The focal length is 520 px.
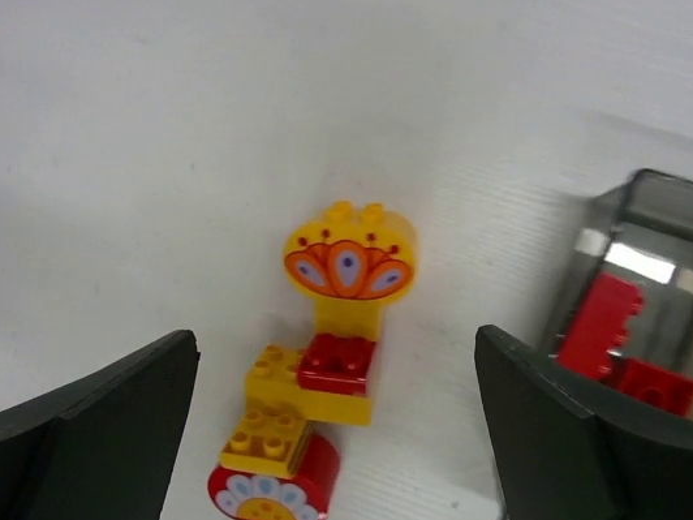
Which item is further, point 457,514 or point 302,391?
point 457,514

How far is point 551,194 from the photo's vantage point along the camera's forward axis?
10.25 inches

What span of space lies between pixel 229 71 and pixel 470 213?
0.506ft

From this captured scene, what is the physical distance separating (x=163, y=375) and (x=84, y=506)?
3.9 centimetres

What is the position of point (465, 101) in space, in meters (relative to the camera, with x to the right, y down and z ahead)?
(0.062, -0.082, 0.267)

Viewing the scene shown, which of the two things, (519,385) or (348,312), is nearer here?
(519,385)

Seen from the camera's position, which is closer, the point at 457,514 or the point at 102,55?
the point at 457,514

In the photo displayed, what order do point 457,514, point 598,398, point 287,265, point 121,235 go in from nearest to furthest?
1. point 598,398
2. point 287,265
3. point 457,514
4. point 121,235

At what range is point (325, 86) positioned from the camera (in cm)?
28.0

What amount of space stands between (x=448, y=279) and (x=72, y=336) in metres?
0.226

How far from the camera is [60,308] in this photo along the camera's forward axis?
311 mm

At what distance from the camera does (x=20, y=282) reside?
316mm

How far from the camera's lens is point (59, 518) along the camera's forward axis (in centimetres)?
8.0

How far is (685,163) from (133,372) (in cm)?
26.3

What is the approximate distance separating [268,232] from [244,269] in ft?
0.082

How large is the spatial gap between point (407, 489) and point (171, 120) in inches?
9.62

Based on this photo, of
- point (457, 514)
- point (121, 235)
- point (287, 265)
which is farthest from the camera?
point (121, 235)

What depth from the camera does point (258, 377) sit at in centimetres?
25.1

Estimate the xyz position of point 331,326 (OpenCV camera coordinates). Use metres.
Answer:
(-0.007, 0.032, 0.248)

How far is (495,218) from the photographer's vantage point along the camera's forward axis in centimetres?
26.5

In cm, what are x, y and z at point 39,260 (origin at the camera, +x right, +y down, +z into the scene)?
(-18.6, 0.0, 31.3)

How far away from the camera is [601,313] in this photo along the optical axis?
0.735 feet

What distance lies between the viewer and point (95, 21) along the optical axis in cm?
30.4
